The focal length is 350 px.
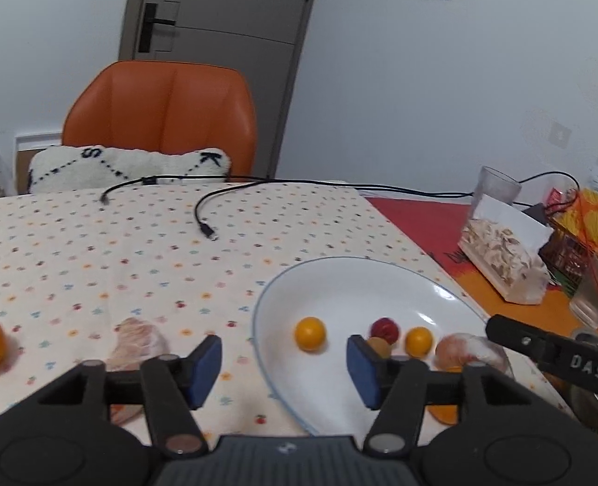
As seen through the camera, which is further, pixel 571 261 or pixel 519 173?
pixel 519 173

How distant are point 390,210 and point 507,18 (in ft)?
2.357

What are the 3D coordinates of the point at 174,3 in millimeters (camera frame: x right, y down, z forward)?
(-535, -1074, 1198)

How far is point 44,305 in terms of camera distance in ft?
0.733

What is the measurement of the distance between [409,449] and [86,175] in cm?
75.3

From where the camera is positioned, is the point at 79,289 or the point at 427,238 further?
the point at 427,238

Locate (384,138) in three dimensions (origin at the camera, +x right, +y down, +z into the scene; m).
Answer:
(0.306, -0.374, 1.178)

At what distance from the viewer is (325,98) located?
1462mm

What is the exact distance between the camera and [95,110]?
67.3cm

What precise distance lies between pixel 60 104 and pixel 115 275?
1.447 meters

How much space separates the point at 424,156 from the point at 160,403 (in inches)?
43.28

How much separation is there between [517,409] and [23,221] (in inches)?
17.80

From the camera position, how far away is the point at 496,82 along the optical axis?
764 mm

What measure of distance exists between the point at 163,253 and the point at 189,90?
1.938 feet

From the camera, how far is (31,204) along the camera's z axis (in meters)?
0.344

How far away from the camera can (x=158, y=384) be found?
0.081 metres

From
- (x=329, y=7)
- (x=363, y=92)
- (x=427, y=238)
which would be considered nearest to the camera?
(x=427, y=238)

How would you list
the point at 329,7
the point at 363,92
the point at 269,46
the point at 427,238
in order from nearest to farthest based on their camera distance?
the point at 427,238
the point at 363,92
the point at 329,7
the point at 269,46

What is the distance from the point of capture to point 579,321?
0.408 meters

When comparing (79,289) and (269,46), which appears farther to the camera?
(269,46)

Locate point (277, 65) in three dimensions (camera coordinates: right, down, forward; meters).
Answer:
(-0.103, -0.900, 1.596)

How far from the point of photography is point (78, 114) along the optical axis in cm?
65.0

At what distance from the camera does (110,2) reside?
1064 mm
